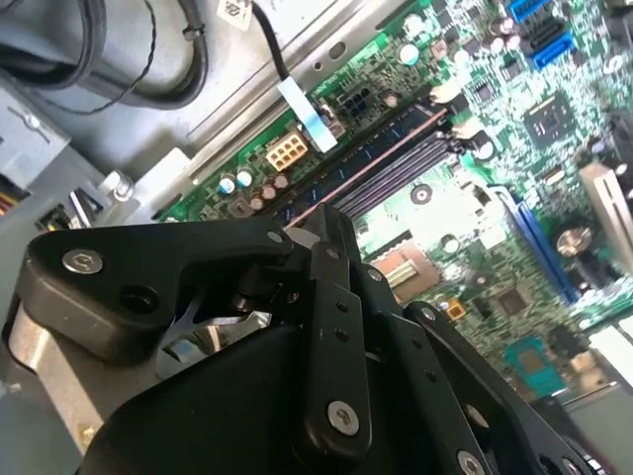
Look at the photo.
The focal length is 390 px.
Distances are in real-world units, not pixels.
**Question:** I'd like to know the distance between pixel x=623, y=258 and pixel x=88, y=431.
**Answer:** Looks like 27.8 cm.

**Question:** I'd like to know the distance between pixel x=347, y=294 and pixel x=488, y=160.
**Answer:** Looks like 14.7 cm.

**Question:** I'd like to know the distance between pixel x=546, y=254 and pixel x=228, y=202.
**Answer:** Looks like 18.4 cm.

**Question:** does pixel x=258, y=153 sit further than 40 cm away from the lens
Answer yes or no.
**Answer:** no

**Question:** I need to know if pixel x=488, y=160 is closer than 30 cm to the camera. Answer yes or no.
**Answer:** yes

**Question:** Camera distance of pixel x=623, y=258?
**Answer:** Close to 23.1 cm.

